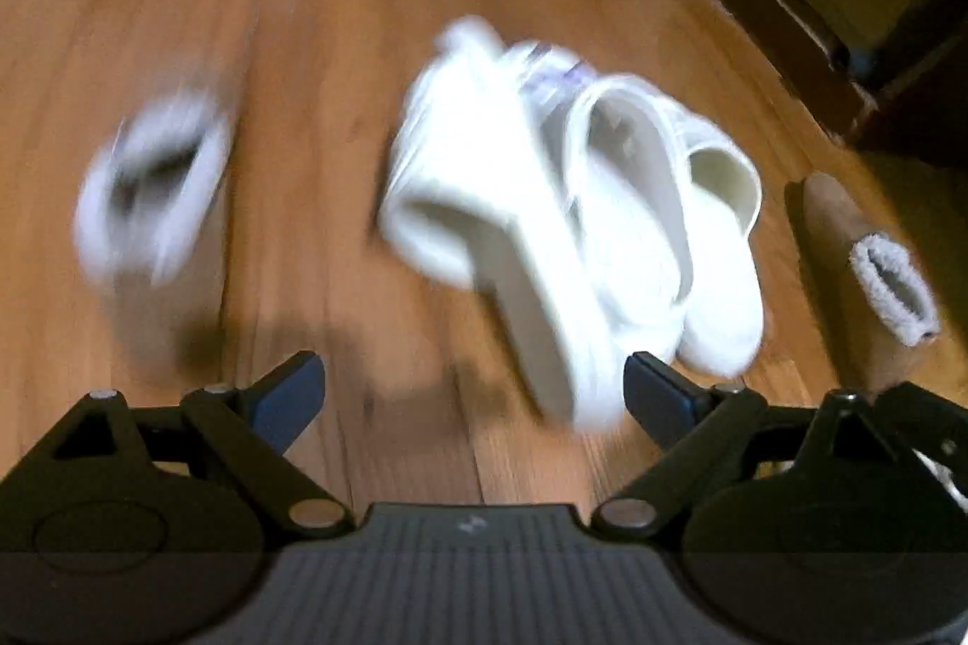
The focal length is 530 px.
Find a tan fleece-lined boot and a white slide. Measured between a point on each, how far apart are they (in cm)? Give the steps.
Tan fleece-lined boot: at (881, 307), depth ≈ 32.0 cm
White slide: at (447, 224), depth ≈ 33.3 cm
Gap across the image ≈ 33.9 cm
Depth gap = 33.3 − 32.0 = 1.3 cm
Total distance = √(gap across the image² + depth gap²) = √(33.9² + 1.3²) = 33.9 cm
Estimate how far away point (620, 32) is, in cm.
58.3
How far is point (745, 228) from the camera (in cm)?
38.7
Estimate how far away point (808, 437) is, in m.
0.073
